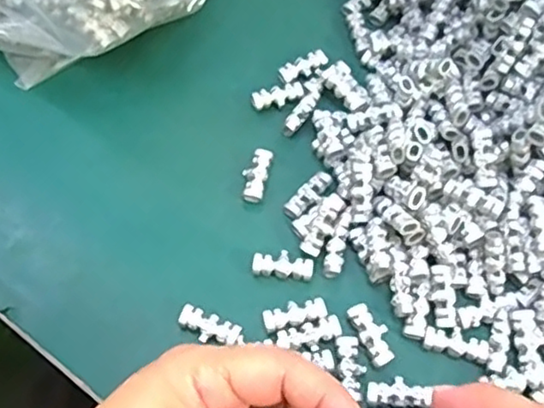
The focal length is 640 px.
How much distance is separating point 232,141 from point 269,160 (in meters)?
0.03

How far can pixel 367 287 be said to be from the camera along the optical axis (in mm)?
324

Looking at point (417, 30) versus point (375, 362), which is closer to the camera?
point (375, 362)

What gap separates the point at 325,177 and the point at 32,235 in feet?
0.51

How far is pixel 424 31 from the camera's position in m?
0.37

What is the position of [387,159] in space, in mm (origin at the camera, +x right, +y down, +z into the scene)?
(59, -23, 331)

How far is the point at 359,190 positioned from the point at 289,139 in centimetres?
5.8

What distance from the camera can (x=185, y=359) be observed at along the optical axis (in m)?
0.23

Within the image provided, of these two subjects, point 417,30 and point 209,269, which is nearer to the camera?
point 209,269

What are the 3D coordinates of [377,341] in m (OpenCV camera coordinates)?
(0.050, 0.065, 0.303)

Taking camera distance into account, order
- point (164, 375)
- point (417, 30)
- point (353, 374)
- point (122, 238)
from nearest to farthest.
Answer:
1. point (164, 375)
2. point (353, 374)
3. point (122, 238)
4. point (417, 30)

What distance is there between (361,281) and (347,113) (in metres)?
0.10

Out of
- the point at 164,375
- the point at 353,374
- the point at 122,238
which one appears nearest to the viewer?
the point at 164,375

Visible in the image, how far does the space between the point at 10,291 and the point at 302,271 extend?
14.5 cm

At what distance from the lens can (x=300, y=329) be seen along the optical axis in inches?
12.06

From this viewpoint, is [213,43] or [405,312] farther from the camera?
[213,43]

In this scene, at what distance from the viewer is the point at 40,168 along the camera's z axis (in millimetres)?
354

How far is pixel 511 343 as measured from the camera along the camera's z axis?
11.91 inches

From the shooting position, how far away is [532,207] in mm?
318

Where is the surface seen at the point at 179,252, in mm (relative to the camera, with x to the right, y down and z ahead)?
(-47, 25, 331)

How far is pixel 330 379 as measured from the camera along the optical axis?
22.8cm

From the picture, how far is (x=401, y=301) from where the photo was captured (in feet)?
1.01

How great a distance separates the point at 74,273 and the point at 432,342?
0.18 m
